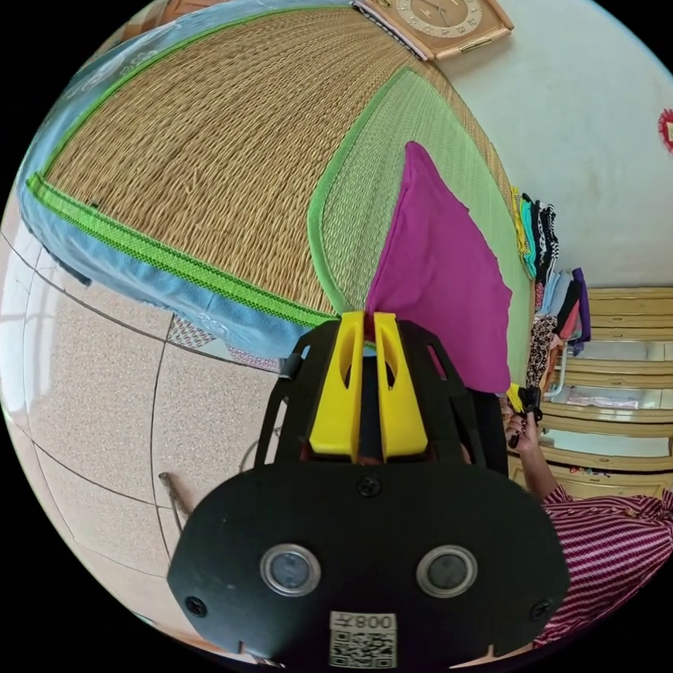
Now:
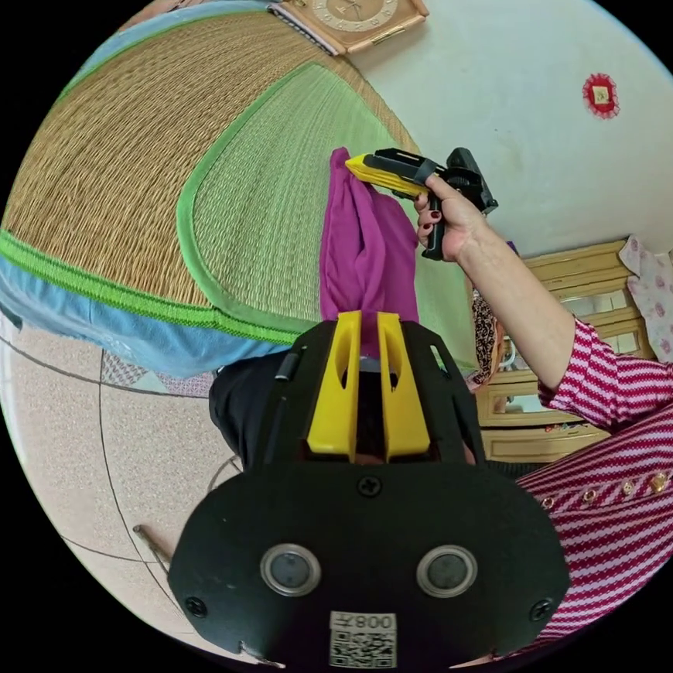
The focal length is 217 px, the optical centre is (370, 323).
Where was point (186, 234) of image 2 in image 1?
[316, 245]
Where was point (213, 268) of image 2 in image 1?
[340, 281]
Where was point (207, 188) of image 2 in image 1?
[333, 201]
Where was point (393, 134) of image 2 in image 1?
[479, 147]
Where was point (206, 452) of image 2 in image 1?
[254, 418]
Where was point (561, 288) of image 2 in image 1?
[620, 327]
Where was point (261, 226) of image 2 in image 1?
[376, 243]
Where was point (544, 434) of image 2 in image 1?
[570, 473]
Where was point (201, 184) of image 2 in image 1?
[327, 197]
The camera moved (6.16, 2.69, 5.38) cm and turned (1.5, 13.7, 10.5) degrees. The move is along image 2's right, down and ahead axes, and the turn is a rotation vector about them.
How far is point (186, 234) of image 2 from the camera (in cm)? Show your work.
In image 1: (316, 245)
Lens distortion: too large to triangulate
Depth ≈ 17.0 cm
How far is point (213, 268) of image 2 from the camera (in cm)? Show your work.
In image 1: (340, 281)
Lens distortion: too large to triangulate
Depth ≈ 19.4 cm
